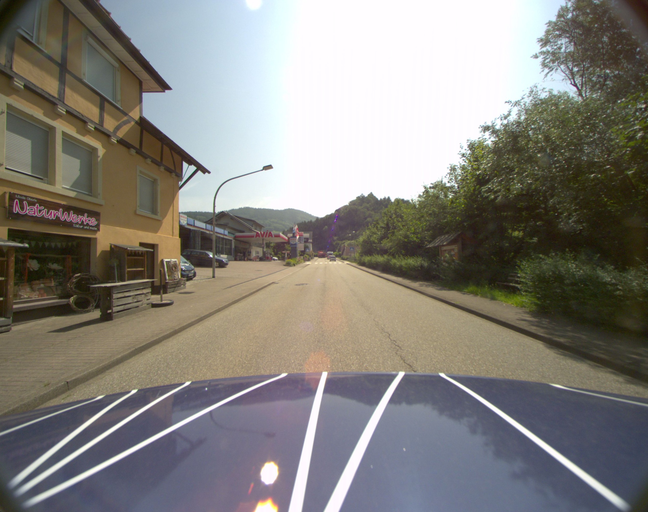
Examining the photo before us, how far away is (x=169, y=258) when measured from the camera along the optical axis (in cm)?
1005

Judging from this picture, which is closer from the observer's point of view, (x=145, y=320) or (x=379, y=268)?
(x=145, y=320)

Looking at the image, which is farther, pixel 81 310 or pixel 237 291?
pixel 237 291

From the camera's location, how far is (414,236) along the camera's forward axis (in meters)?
18.2

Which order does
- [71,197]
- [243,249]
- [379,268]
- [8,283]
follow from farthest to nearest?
[243,249], [379,268], [71,197], [8,283]

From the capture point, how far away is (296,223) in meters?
40.4

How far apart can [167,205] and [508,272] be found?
15207mm

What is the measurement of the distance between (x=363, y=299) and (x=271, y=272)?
15.0m

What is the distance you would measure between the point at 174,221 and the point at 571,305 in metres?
13.8

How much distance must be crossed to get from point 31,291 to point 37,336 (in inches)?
70.0

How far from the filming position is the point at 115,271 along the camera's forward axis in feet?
23.2

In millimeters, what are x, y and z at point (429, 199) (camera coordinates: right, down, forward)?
(6810, -3878, 14884)

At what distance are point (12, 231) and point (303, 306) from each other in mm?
7103

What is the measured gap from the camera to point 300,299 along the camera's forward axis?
29.3 ft

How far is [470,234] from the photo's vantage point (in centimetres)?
1203

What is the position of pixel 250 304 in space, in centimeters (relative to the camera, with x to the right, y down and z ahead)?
(-275, 170, 837)

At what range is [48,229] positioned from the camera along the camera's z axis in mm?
5636

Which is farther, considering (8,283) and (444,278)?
(444,278)

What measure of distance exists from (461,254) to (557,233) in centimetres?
347

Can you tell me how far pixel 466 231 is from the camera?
12150mm

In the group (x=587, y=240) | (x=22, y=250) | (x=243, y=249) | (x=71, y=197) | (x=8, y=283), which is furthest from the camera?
(x=243, y=249)

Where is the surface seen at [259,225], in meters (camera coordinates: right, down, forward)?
(-15.29, -7.69, 53.10)

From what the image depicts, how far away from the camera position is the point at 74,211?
20.6 ft
